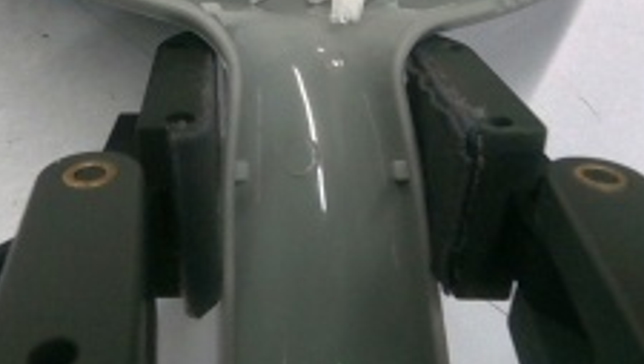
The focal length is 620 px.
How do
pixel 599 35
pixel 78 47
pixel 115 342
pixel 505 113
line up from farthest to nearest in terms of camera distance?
pixel 599 35, pixel 78 47, pixel 505 113, pixel 115 342

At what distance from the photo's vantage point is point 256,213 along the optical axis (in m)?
0.083

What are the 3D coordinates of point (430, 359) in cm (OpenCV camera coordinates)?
(1.3, 2.2, 7.9)

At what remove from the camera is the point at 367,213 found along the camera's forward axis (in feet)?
0.276

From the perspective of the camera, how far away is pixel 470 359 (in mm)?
130

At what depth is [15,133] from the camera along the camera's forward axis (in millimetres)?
114

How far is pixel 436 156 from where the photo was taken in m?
0.082

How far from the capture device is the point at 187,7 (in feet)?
0.284

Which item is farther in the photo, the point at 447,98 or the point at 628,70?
the point at 628,70

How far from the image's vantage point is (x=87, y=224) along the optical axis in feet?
0.201

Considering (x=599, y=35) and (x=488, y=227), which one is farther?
(x=599, y=35)

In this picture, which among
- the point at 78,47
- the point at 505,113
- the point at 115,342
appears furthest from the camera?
the point at 78,47

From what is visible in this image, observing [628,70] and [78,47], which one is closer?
[78,47]

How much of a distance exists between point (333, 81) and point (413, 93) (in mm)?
12

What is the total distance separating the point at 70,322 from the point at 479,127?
0.048 meters

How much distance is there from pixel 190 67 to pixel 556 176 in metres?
0.050

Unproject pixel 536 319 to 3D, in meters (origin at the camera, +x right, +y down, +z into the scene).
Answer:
(0.024, 0.016, 0.075)

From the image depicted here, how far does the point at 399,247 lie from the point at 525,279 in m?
0.015

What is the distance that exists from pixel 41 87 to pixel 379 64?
68 millimetres

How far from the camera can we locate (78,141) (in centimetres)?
11.7

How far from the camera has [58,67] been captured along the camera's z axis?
0.389 feet

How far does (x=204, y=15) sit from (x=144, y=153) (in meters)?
0.025

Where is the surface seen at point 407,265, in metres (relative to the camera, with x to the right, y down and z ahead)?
(0.011, 0.011, 0.082)
